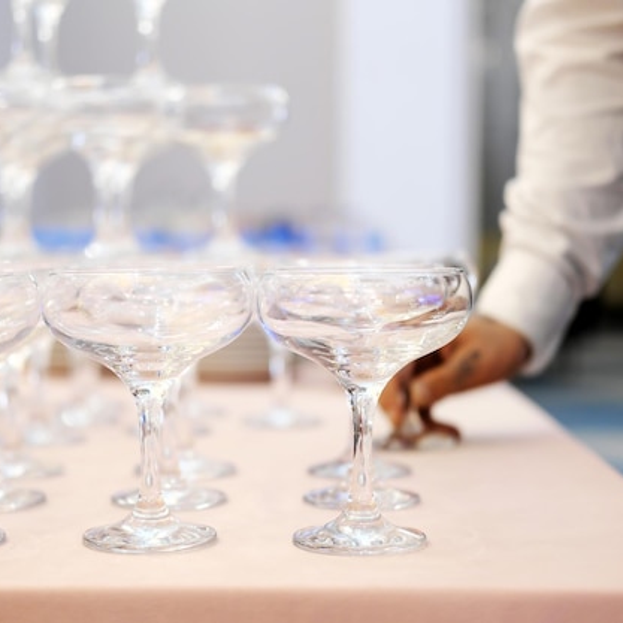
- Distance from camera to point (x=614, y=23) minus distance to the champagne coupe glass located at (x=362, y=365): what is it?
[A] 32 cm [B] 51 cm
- [B] 51 cm
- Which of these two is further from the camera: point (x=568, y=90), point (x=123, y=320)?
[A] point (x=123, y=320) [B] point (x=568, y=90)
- [B] point (x=568, y=90)
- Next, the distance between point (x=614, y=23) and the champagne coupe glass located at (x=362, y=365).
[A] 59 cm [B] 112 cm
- [A] 59 cm
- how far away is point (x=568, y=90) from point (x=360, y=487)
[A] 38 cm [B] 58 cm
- [B] 58 cm
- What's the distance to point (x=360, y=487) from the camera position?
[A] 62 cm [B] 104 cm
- [B] 104 cm
